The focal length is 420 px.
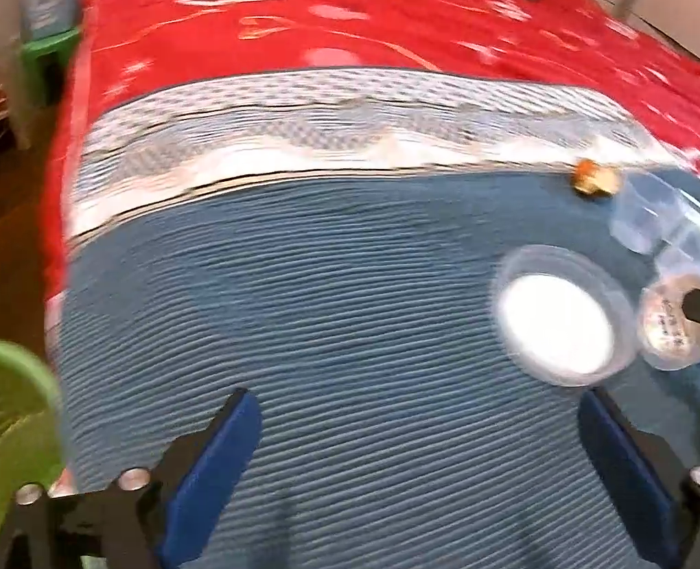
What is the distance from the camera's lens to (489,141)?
1.140 ft

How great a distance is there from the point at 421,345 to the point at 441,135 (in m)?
0.211

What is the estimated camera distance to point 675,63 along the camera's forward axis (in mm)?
827

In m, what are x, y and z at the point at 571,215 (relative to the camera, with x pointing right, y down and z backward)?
(0.171, -0.054, -0.295)

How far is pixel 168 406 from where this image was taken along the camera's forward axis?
0.184 meters

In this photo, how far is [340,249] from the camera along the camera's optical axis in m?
0.244

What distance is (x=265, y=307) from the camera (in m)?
0.216

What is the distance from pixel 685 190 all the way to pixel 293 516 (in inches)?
19.41

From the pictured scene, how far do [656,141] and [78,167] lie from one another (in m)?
0.669

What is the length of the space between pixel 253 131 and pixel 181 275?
0.469 ft

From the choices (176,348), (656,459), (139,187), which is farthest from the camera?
(139,187)

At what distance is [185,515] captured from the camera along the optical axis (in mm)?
69

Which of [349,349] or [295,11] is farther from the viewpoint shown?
[295,11]

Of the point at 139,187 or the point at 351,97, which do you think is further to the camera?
the point at 351,97

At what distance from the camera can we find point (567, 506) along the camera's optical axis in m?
0.156

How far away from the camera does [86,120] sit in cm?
37.0

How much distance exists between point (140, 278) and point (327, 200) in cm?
12.7

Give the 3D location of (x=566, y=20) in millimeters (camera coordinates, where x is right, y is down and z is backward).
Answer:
(525, -682, -821)

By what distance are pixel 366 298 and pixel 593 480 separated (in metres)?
0.151

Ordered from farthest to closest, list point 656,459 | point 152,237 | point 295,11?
1. point 295,11
2. point 152,237
3. point 656,459

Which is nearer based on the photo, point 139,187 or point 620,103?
point 139,187

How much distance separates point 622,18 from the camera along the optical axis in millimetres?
1418

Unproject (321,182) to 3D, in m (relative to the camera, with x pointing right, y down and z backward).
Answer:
(-0.020, -0.068, -0.280)
